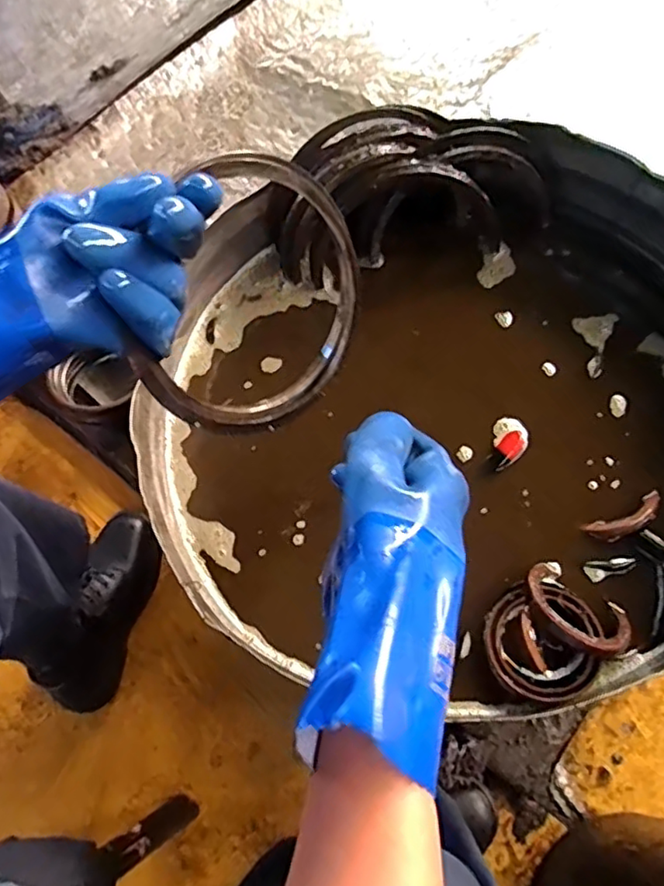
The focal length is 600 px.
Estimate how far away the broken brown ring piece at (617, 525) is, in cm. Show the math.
Edges: (584, 534), (660, 496)
Actual size ≈ 7.1 cm
Size in the image = sqrt((660 - 584)^2 + (534 - 496)^2) = 85 px
Depth = focal length * actual size / size in the image = 600 * 7.1 / 85 = 50.1 cm
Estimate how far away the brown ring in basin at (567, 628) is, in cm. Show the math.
Edges: (527, 583), (630, 644)
Actual size ≈ 9.4 cm
Size in the image = sqrt((630 - 527)^2 + (644 - 583)^2) = 120 px
Depth = focal length * actual size / size in the image = 600 * 9.4 / 120 = 47.0 cm
